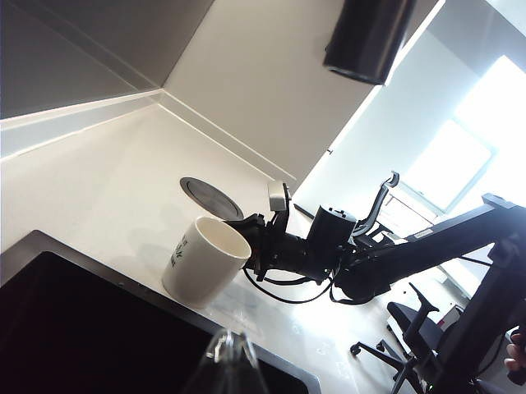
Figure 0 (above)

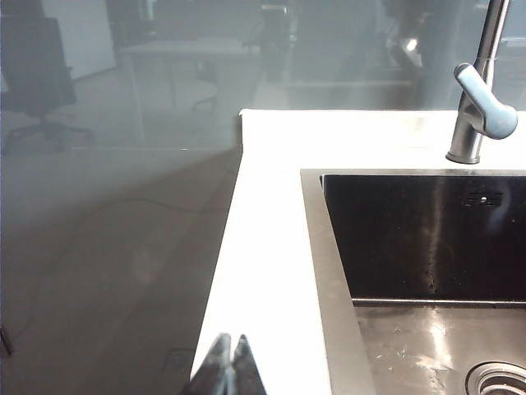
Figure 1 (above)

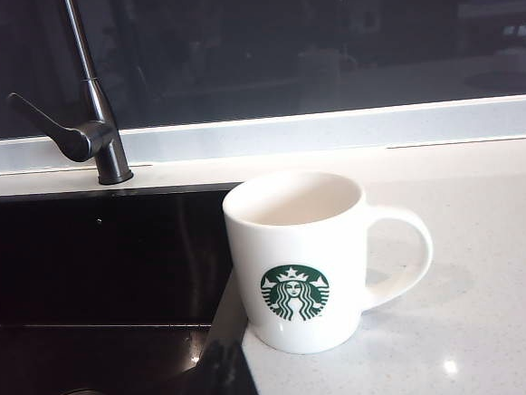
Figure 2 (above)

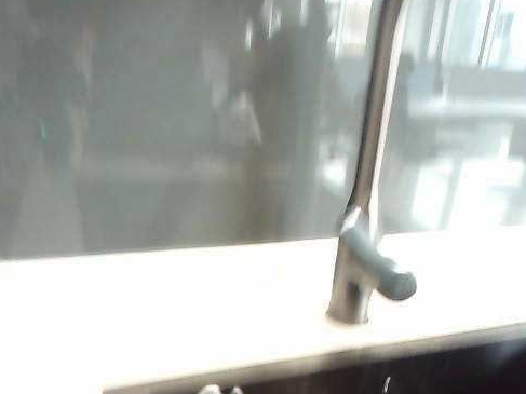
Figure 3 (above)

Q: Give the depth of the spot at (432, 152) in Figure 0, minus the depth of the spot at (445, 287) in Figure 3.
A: 3.16 m
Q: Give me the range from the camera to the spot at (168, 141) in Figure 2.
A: 0.63 m
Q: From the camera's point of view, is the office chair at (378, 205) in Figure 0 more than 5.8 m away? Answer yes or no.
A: no
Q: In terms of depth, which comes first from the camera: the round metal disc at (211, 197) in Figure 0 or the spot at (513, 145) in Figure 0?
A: the round metal disc at (211, 197) in Figure 0
